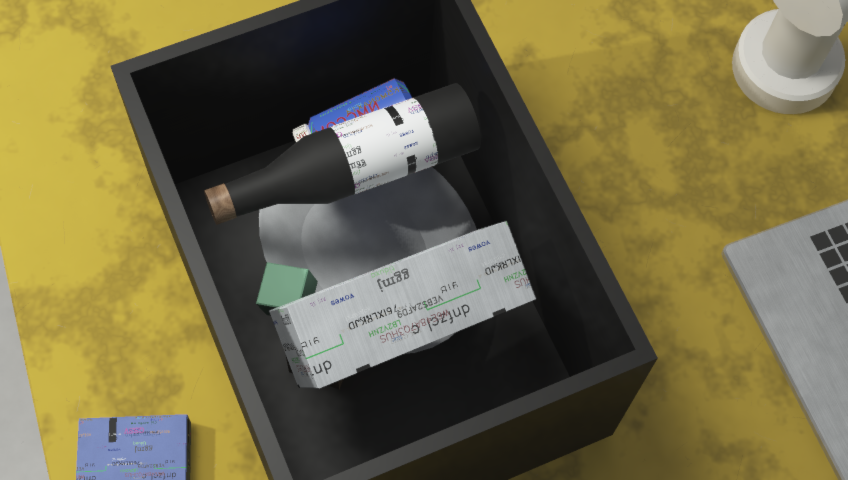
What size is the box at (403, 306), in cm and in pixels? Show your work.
True size ~ 20.6 cm
Opposite edges: (285, 352), (521, 261)
Size in pixels = sqrt((521 - 285)**2 + (352 - 261)**2) = 253 px
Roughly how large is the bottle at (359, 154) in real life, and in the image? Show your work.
True size ~ 23.2 cm
Opposite edges: (209, 207), (474, 114)
Size in pixels = sqrt((474 - 209)**2 + (207 - 114)**2) = 281 px
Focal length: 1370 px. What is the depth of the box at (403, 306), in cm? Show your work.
Distance = focal length * true size / size in pixels = 1370 * 20.6 / 253 = 111.5 cm
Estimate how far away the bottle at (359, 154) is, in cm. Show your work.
Distance = focal length * true size / size in pixels = 1370 * 23.2 / 281 = 113.1 cm
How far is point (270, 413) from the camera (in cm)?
123.4
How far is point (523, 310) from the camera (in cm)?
128.0
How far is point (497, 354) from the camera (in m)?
1.262
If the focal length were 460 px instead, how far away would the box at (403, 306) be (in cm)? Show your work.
Distance = focal length * true size / size in pixels = 460 * 20.6 / 253 = 37.5 cm
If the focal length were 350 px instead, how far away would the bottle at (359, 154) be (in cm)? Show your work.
Distance = focal length * true size / size in pixels = 350 * 23.2 / 281 = 28.9 cm
